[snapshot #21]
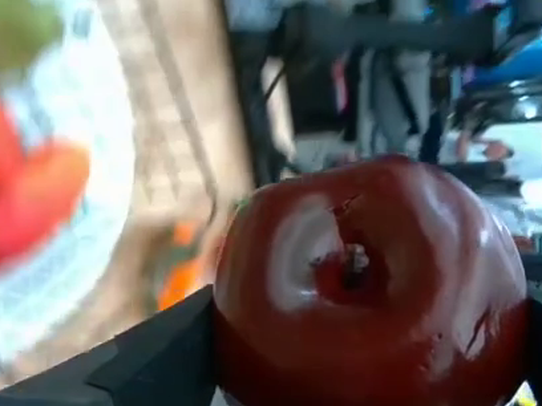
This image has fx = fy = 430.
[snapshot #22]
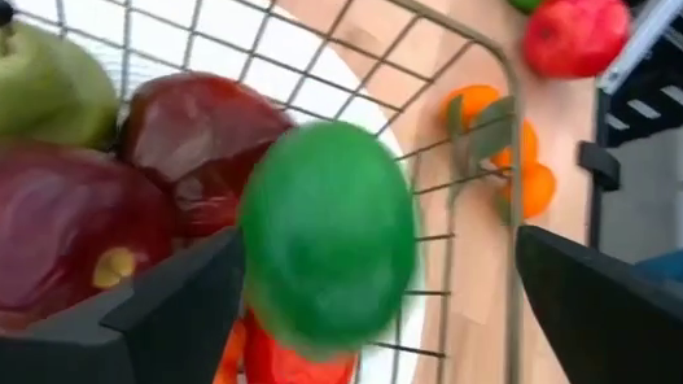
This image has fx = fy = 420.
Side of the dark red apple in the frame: left.
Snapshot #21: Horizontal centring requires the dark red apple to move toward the left.
